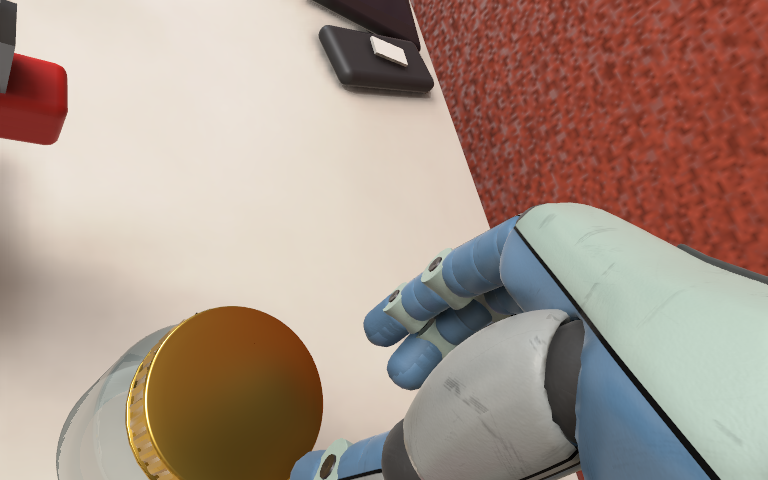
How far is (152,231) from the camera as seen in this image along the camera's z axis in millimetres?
284

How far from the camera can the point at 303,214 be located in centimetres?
36.0

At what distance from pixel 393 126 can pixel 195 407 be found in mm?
364

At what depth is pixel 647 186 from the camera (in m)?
0.457

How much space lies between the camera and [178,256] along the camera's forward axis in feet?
0.942

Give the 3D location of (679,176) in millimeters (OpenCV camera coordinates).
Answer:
(252, -54, 438)

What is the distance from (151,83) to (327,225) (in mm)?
146

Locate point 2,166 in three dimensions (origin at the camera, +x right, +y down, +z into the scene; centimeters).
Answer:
(-18.6, -3.6, 25.0)

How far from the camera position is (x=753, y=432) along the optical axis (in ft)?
0.159

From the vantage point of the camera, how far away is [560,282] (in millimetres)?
86

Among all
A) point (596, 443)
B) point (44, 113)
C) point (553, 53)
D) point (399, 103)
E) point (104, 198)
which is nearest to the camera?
point (596, 443)

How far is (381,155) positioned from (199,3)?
7.20 inches

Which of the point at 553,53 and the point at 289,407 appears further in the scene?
the point at 553,53

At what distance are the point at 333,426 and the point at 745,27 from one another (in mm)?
436

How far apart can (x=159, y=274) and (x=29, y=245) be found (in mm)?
60

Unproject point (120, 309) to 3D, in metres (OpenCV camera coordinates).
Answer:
(-0.131, 0.035, 0.255)

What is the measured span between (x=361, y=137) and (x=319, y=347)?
0.198m

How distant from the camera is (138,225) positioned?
280mm

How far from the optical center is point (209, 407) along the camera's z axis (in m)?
0.161

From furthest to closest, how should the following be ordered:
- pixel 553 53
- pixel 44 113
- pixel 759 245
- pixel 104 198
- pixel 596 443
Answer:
pixel 553 53 > pixel 759 245 > pixel 104 198 > pixel 44 113 > pixel 596 443

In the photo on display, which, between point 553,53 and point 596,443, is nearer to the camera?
point 596,443

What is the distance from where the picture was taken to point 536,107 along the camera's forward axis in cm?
54.9
